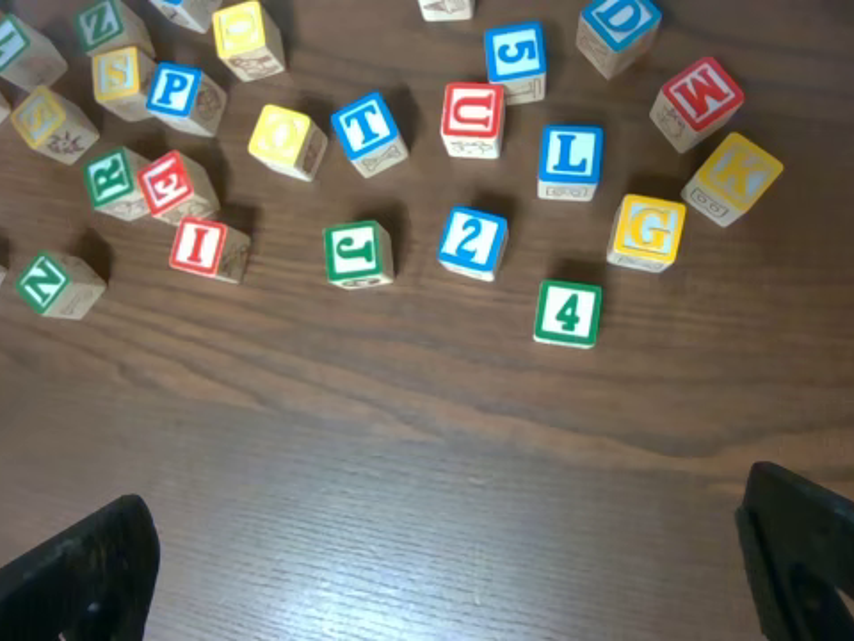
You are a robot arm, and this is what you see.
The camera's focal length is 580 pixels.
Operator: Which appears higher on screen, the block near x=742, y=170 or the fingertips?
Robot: the block near x=742, y=170
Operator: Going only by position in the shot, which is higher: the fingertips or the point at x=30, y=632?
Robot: the fingertips
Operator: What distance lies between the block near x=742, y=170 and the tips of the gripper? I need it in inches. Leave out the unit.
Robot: 10.3
